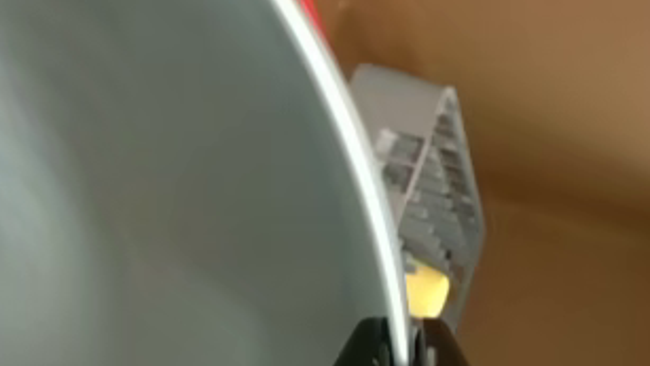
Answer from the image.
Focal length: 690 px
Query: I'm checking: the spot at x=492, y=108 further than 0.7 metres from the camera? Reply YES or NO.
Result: YES
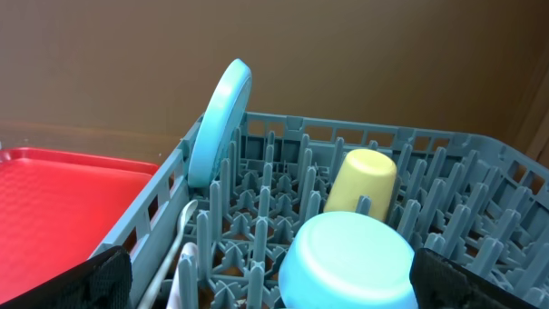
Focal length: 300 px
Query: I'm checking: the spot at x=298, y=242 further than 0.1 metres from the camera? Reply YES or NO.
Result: YES
